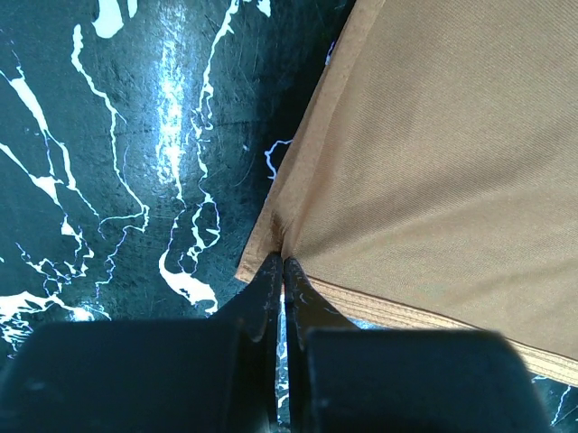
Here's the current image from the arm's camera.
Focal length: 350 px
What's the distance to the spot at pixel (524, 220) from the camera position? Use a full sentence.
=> The estimated depth of the spot at pixel (524, 220) from the camera is 0.149 m.
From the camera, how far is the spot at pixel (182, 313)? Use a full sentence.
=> The picture puts the spot at pixel (182, 313) at a depth of 0.172 m.
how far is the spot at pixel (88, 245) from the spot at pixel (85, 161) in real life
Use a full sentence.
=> The actual distance between the spot at pixel (85, 161) and the spot at pixel (88, 245) is close to 0.040 m.
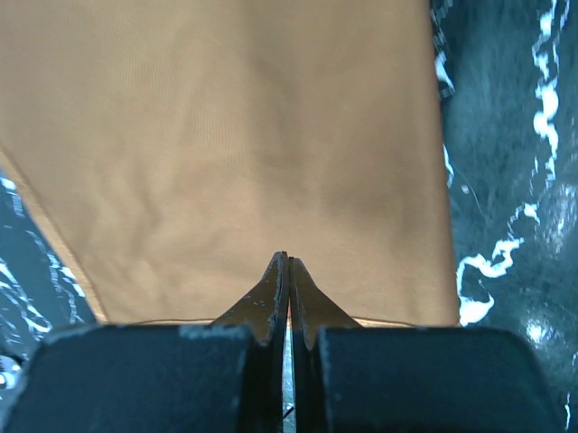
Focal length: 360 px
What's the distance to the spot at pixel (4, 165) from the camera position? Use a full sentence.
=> The estimated depth of the spot at pixel (4, 165) from the camera is 0.218 m.
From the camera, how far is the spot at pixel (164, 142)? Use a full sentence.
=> The picture puts the spot at pixel (164, 142) at a depth of 0.181 m.
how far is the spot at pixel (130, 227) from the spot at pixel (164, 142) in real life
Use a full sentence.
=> The actual distance between the spot at pixel (164, 142) and the spot at pixel (130, 227) is close to 0.066 m.
